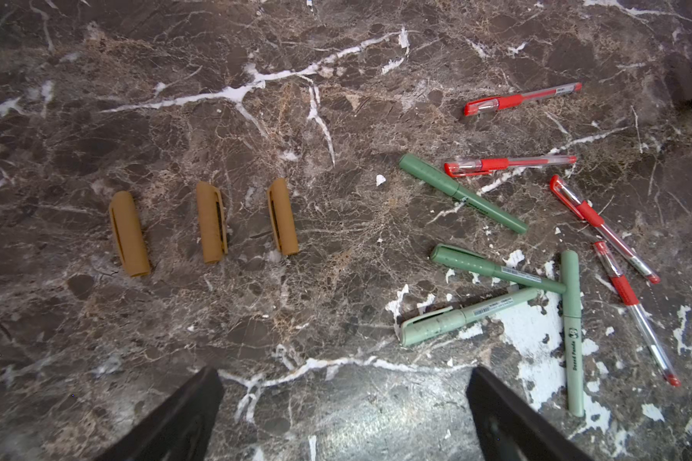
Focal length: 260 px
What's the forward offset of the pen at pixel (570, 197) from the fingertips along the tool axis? about 186 mm
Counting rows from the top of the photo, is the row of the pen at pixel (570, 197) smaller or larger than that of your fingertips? smaller
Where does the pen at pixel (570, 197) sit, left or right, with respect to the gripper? right
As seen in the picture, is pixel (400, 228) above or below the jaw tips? above
